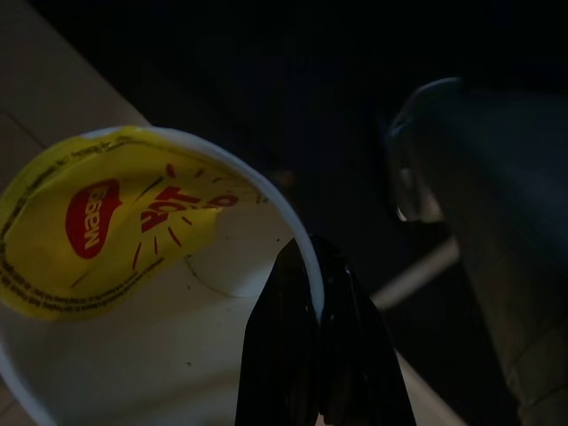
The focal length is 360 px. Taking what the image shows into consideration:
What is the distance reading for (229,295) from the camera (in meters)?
0.149

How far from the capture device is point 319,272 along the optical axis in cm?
7.3

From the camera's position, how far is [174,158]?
0.069m

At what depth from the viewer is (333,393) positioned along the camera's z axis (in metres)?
0.066

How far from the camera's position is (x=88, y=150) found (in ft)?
0.207

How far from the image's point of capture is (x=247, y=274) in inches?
6.06

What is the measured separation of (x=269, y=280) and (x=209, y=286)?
0.078m

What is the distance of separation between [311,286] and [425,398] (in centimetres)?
76.5

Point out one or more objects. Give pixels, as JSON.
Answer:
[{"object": "white noodle cup", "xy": [150, 346]}]

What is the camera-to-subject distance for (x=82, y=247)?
0.082 metres

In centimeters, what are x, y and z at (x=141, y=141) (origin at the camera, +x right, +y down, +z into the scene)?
(-2.5, -1.2, 6.2)

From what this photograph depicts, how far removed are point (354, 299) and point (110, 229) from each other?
59mm

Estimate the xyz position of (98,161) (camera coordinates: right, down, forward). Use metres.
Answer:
(-0.035, -0.009, 0.066)

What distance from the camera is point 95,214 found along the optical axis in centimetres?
8.0
